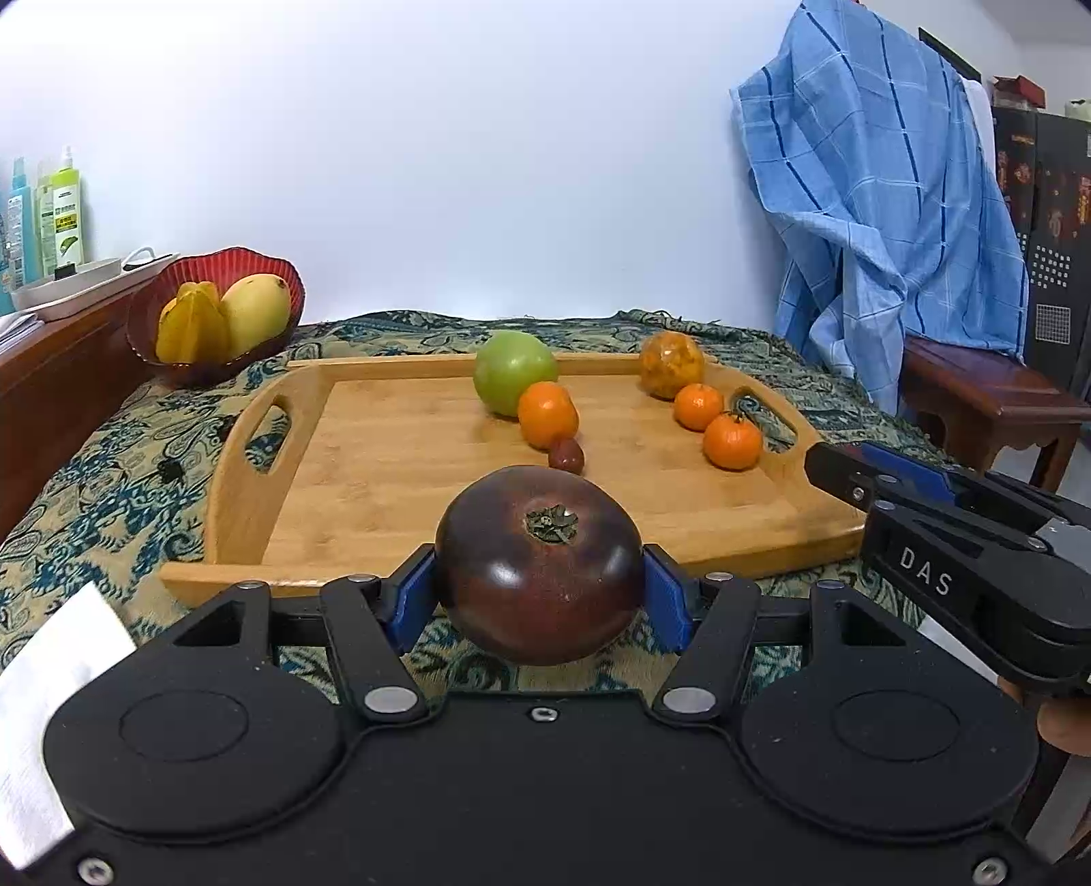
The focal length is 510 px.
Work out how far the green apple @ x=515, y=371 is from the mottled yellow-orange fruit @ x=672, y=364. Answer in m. 0.128 m
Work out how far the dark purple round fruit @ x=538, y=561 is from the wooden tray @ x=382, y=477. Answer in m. 0.191 m
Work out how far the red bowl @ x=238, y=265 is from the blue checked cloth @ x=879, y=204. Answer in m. 0.941 m
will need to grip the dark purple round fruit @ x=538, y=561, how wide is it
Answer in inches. 2.3 in
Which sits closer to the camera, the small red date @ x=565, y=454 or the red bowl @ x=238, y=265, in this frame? The small red date
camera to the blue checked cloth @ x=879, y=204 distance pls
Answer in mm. 618 mm
